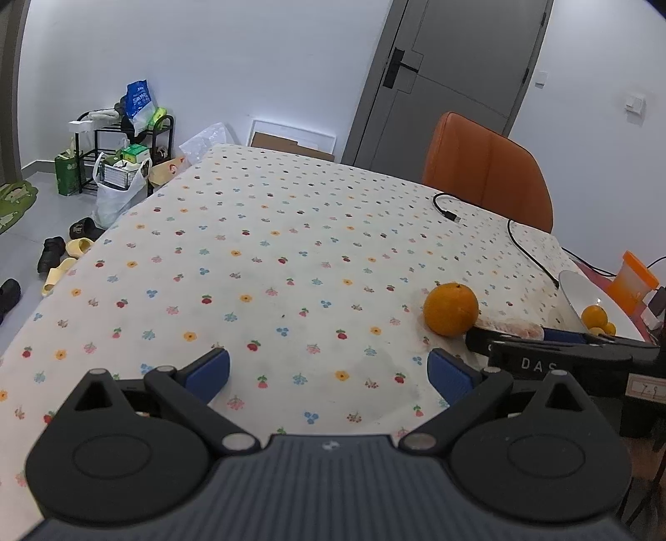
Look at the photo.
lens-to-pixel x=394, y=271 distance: 10.8 inches
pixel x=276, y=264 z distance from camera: 9.3 inches
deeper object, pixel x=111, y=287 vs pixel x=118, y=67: pixel x=118, y=67
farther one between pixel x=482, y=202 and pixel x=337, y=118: pixel x=337, y=118
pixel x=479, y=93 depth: 53.5 inches
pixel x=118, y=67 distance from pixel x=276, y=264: 78.1 inches
